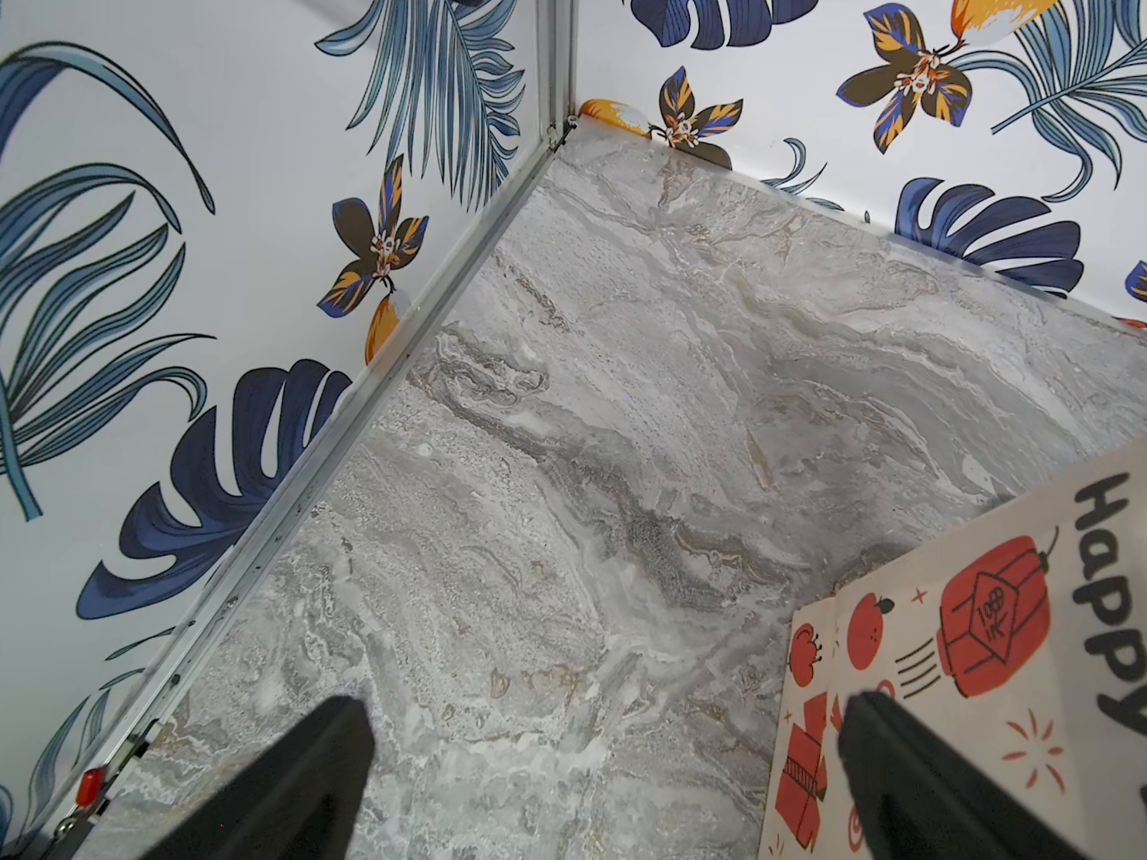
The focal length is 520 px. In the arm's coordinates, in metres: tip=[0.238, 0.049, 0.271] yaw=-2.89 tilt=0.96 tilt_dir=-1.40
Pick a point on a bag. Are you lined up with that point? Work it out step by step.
Bag: at (1128, 620)
Spot straight below the gripper: (562, 728)
Offset right in the picture ≈ 0.142 m
Offset up in the picture ≈ 0.022 m
Picture right, in the arm's axes = (cos(yaw), sin(yaw)) = (cos(-2.89), sin(-2.89)) = (-0.969, -0.249)
Picture up, in the arm's axes = (-sin(yaw), cos(yaw)) = (0.249, -0.969)
Move = offset right × picture right + offset up × picture up = 0.142 × (-0.969, -0.249) + 0.022 × (0.249, -0.969) = (-0.132, -0.057) m
New position = tip + move = (0.238, 0.049) + (-0.132, -0.057) = (0.106, -0.008) m
Length of the move = √((-0.132)² + (-0.057)²) = 0.144 m
Lined up (within 0.02 m)? 0.144 ≥ 0.02, so no
